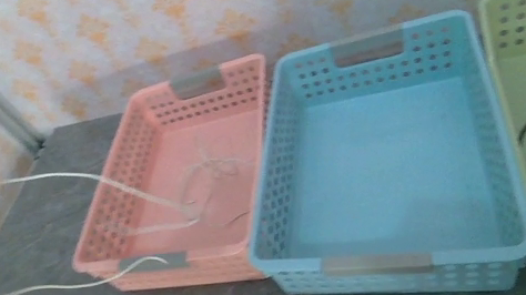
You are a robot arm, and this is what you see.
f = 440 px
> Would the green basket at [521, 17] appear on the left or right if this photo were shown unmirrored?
right
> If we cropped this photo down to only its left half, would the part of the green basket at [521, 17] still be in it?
no
